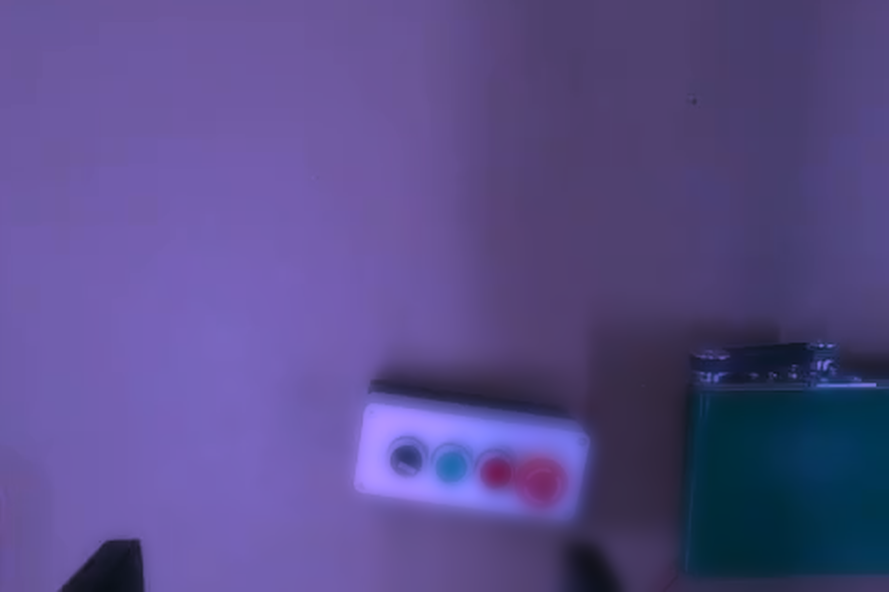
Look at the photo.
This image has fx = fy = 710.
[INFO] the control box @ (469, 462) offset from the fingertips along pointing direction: 36.0 cm
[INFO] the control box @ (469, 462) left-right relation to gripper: right
